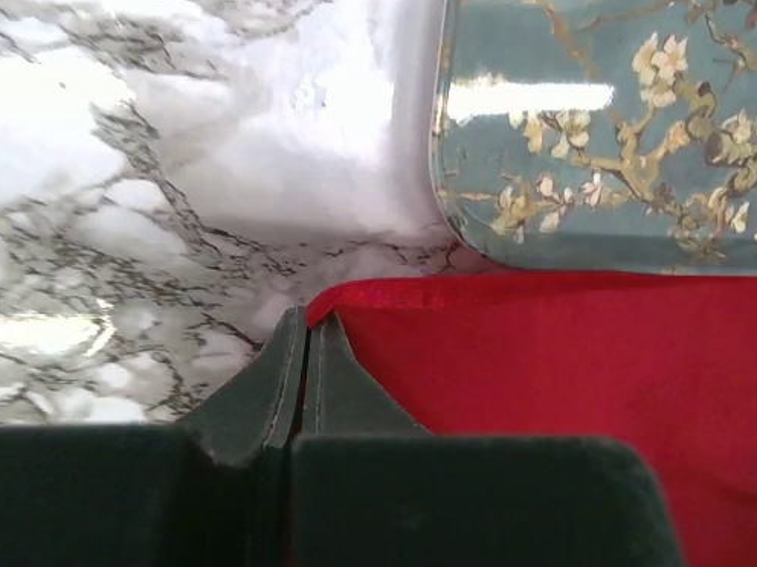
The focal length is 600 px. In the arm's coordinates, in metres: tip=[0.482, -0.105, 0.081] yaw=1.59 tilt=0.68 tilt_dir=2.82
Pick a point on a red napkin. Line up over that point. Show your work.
Red napkin: at (695, 369)
Going straight down, the gripper lands at: (273, 263)
Error right in the image: about 0.183 m
Error up in the image: about -0.062 m
Image right, in the arm's axes = (cos(yaw), sin(yaw)) = (cos(1.59), sin(1.59)) = (-0.019, 1.000)
Image up, in the arm's axes = (-sin(yaw), cos(yaw)) = (-1.000, -0.019)
Move = error right * image right + error up * image up = 0.183 * (-0.019, 1.000) + (-0.062) * (-1.000, -0.019) = (0.059, 0.184) m
New position = tip + move = (0.482, -0.105) + (0.059, 0.184) = (0.541, 0.079) m
Distance to move = sqrt(0.059^2 + 0.184^2) = 0.193 m
Lined up already (within 0.02 m)? 0.193 >= 0.02, so no
